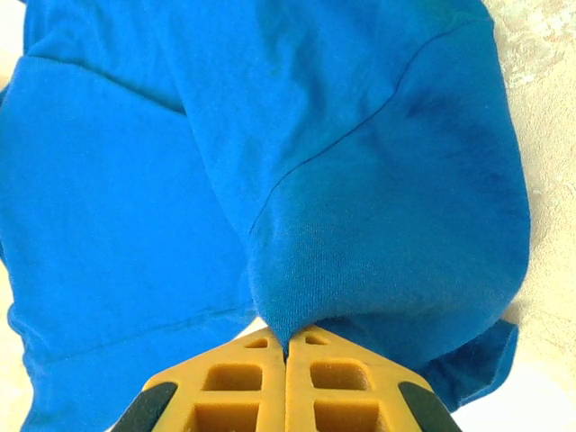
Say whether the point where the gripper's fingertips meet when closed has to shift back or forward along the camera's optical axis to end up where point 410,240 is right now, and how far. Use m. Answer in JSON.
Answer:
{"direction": "forward", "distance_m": 0.032}

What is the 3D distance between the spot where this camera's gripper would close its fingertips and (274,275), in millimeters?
19

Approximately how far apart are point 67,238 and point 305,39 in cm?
31.0

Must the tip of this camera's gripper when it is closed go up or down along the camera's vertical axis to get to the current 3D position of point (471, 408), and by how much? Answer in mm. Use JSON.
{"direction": "down", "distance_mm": 60}

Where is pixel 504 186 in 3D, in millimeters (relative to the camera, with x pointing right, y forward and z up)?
(95, 152, 12)

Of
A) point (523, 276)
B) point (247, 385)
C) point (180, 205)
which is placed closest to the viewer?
point (247, 385)

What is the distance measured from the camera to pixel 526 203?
6.02 inches

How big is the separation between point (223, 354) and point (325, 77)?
0.168 metres

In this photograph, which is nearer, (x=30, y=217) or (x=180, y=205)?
(x=180, y=205)

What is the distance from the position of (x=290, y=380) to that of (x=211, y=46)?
9.33 inches

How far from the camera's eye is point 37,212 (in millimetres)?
388

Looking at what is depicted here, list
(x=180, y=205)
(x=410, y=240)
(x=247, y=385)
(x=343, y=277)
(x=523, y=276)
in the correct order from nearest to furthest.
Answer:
(x=247, y=385) < (x=343, y=277) < (x=410, y=240) < (x=523, y=276) < (x=180, y=205)

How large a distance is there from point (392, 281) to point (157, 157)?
0.233 m

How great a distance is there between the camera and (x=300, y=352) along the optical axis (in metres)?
0.075

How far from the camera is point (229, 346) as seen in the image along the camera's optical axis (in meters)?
0.079

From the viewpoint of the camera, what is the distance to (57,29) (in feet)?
1.204

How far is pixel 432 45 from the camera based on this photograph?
6.59 inches

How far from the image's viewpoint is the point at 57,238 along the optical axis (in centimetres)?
37.1

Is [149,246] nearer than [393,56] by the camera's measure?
No

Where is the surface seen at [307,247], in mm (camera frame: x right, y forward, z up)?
(7, 110, -11)

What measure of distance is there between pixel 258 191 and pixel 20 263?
0.370 meters

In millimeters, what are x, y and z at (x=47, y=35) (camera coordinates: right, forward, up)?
(-254, 374, 190)

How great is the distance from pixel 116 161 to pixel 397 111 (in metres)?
0.249

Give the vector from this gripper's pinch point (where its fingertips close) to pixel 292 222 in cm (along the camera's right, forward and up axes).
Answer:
(0.2, 3.0, 3.1)

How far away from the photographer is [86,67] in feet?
1.126

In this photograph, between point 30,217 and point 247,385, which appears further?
point 30,217

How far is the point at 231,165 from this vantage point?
0.722 ft
